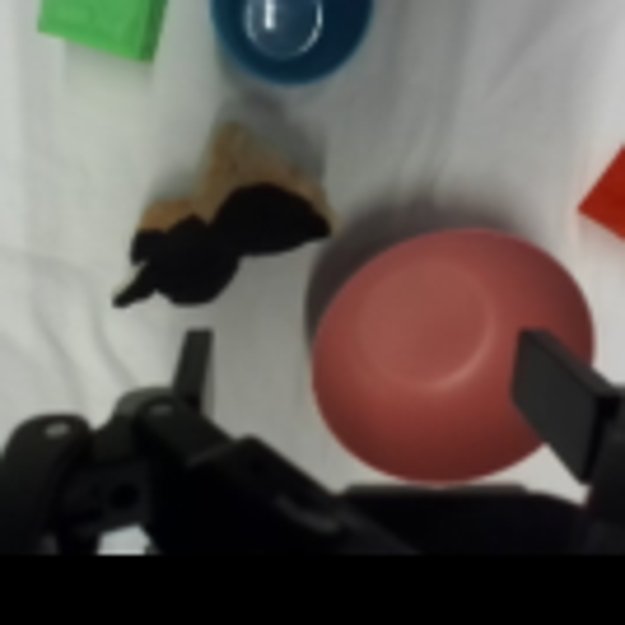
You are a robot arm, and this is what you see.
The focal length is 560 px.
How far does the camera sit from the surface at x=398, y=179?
About 38.3 centimetres
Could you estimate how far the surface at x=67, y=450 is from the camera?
About 9.4 centimetres
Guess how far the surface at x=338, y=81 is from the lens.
About 35.6 centimetres
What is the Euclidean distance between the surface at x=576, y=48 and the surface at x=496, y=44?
About 5.1 centimetres
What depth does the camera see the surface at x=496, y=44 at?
About 35.7 centimetres
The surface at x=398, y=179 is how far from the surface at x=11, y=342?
About 30.1 centimetres
